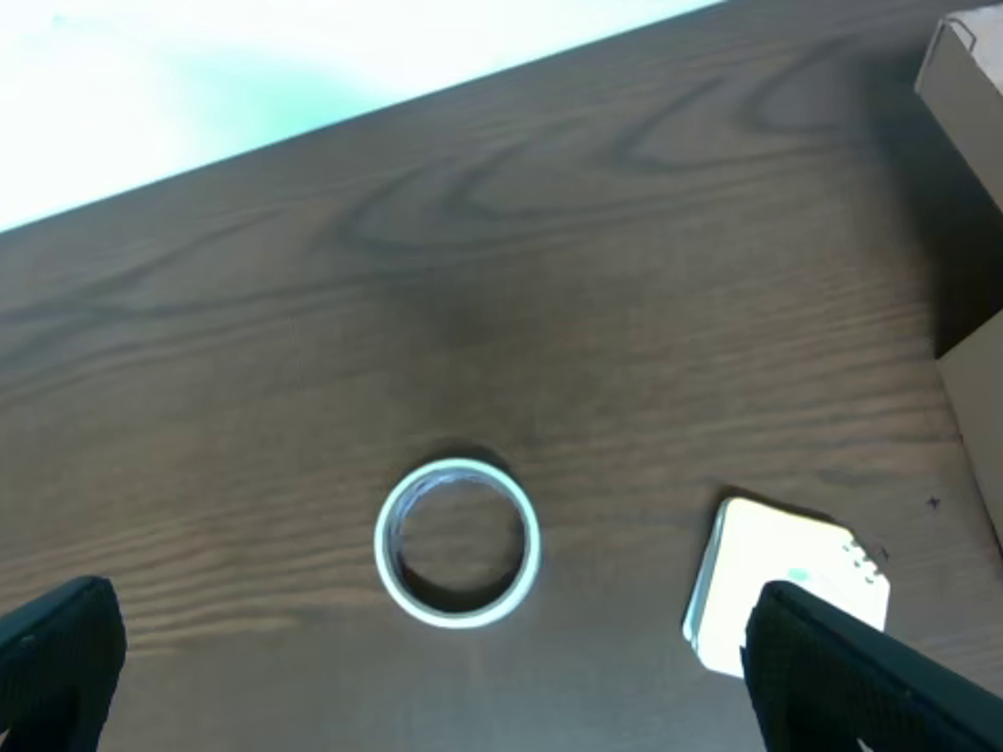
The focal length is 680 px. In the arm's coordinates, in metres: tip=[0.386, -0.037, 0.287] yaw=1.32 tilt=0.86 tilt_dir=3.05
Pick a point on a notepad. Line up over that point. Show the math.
Notepad: pixel (772, 544)
Where the gripper would land: (525, 647)
Error right in the picture ≈ 0.128 m
Error up in the picture ≈ 0.048 m
Picture right, in the arm's axes = (cos(yaw), sin(yaw)) = (cos(1.32), sin(1.32)) = (0.248, 0.969)
Picture up, in the arm's axes = (-sin(yaw), cos(yaw)) = (-0.969, 0.248)
Move = error right * picture right + error up * picture up = 0.128 * (0.248, 0.969) + 0.048 * (-0.969, 0.248) = (-0.015, 0.136) m
New position = tip + move = (0.386, -0.037) + (-0.015, 0.136) = (0.371, 0.099) m
Distance to move = sqrt((-0.015)^2 + 0.136^2) = 0.137 m
Lined up before the move (within 0.02 m)? 0.137 >= 0.02, so no
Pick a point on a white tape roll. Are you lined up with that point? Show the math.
White tape roll: pixel (448, 471)
Where the gripper would land: (525, 647)
Error right in the picture ≈ -0.038 m
Error up in the picture ≈ 0.095 m
Picture right, in the arm's axes = (cos(yaw), sin(yaw)) = (cos(1.32), sin(1.32)) = (0.248, 0.969)
Picture up, in the arm's axes = (-sin(yaw), cos(yaw)) = (-0.969, 0.248)
Move = error right * picture right + error up * picture up = -0.038 * (0.248, 0.969) + 0.095 * (-0.969, 0.248) = (-0.101, -0.013) m
New position = tip + move = (0.386, -0.037) + (-0.101, -0.013) = (0.285, -0.050) m
Distance to move = sqrt((-0.101)^2 + (-0.013)^2) = 0.102 m
Lined up (within 0.02 m)? 0.102 >= 0.02, so no
